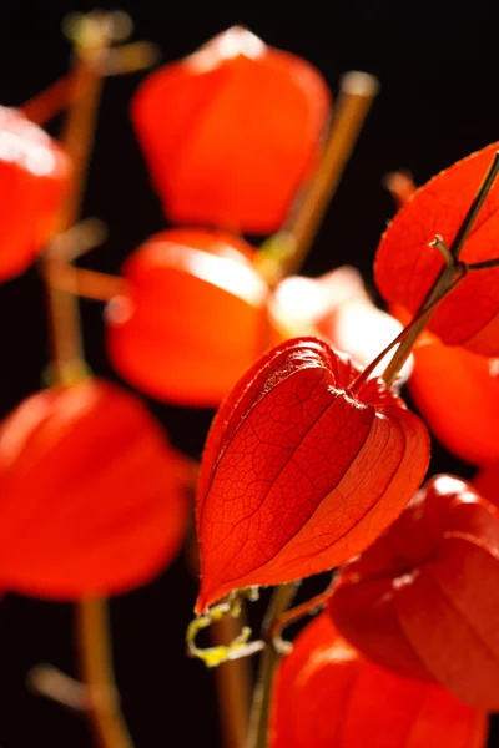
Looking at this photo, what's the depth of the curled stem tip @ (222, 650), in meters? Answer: 0.289 meters
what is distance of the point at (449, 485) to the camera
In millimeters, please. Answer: 305 millimeters
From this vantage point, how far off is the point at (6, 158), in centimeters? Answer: 41.3 centimeters
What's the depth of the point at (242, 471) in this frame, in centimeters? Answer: 26.0 centimeters
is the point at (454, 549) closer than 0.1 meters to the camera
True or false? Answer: false
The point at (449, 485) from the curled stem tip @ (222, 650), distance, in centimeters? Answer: 5.5 centimeters
